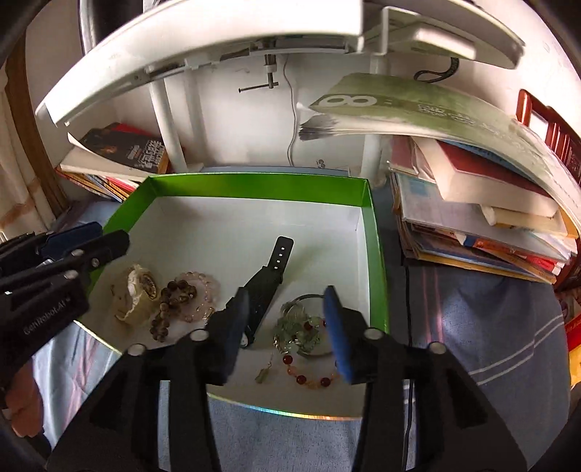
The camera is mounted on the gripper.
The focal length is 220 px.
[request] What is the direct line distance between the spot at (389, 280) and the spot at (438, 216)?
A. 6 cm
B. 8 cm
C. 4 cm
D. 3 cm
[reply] B
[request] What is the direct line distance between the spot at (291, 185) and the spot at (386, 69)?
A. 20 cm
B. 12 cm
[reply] A
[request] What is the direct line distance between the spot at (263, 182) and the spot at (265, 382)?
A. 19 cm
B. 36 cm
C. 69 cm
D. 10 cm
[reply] A
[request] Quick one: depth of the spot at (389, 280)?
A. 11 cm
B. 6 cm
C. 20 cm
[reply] C
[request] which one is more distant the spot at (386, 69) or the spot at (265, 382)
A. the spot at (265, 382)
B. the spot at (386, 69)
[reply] B
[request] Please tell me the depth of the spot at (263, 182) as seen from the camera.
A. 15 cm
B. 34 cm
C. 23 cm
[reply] C
